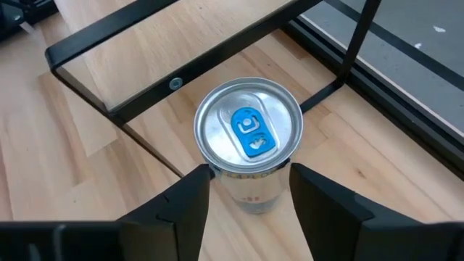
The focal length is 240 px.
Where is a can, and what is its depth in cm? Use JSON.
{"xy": [249, 116], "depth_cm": 11.2}
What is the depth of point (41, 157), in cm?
28.2
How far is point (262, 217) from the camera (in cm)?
21.8
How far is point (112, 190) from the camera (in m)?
0.25
